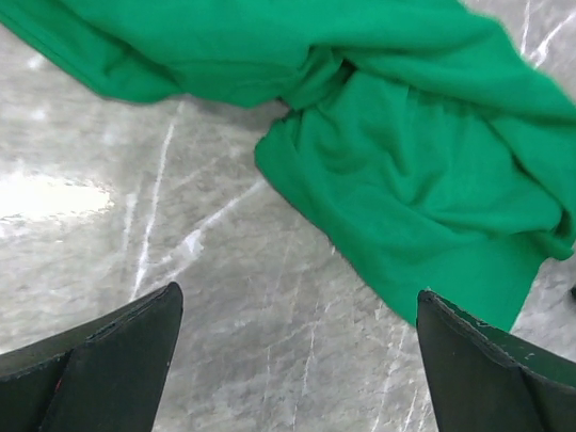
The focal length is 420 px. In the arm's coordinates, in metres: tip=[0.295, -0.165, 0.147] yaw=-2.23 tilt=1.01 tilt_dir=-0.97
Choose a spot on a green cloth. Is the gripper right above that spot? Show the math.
Green cloth: pixel (442, 162)
Spot straight below the gripper: (214, 284)
Error right in the image ≈ 0.173 m
Error up in the image ≈ 0.097 m
Image right, in the arm's axes = (cos(yaw), sin(yaw)) = (cos(-2.23), sin(-2.23)) = (-0.612, -0.790)
Image up, in the arm's axes = (-sin(yaw), cos(yaw)) = (0.790, -0.612)
Move = error right * image right + error up * image up = 0.173 * (-0.612, -0.790) + 0.097 * (0.790, -0.612) = (-0.029, -0.196) m
New position = tip + move = (0.295, -0.165) + (-0.029, -0.196) = (0.266, -0.361) m
Length of the move = sqrt((-0.029)^2 + (-0.196)^2) = 0.198 m
Lined up (within 0.02 m)? 0.198 >= 0.02, so no
